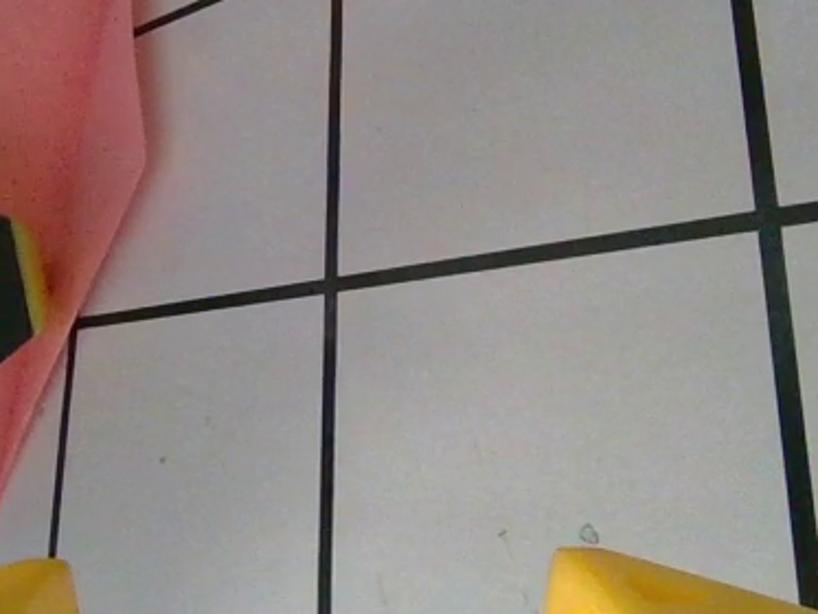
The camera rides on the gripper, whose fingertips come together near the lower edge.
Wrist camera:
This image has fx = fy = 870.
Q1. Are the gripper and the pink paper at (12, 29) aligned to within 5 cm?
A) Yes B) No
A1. B

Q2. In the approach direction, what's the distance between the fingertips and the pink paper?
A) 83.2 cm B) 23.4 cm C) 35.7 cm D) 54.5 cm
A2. B

